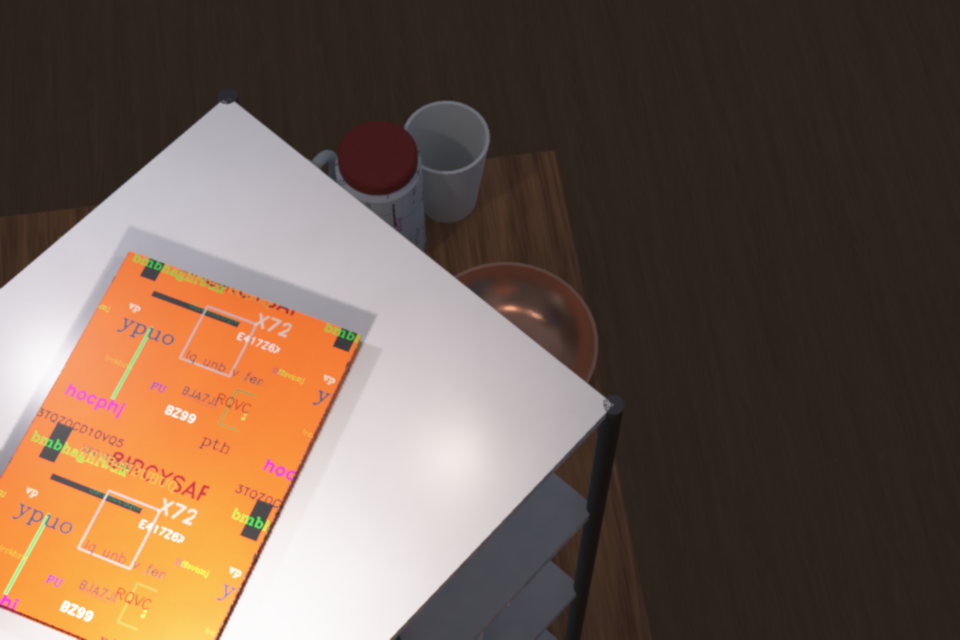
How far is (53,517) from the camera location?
916mm

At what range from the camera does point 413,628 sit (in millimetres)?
1061

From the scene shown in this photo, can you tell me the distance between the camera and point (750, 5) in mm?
2820

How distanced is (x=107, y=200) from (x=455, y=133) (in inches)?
22.25

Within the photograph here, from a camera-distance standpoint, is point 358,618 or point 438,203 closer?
point 358,618

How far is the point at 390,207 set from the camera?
4.703 feet

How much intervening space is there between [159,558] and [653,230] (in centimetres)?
179.1

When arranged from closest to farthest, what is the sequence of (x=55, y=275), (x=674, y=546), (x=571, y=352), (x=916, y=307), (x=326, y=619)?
(x=326, y=619) → (x=55, y=275) → (x=571, y=352) → (x=674, y=546) → (x=916, y=307)

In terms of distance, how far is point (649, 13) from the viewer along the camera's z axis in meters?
2.812

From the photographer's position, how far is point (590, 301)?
256.7 centimetres

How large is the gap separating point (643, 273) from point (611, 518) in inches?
46.61

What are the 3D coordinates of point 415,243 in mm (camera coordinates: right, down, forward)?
(-56, -67, 1511)

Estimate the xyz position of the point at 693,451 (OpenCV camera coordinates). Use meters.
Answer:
(0.304, 0.187, 2.457)

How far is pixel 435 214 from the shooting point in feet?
5.105

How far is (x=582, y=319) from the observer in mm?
1492

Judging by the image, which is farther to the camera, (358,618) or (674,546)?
(674,546)

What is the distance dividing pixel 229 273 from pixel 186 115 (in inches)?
69.90
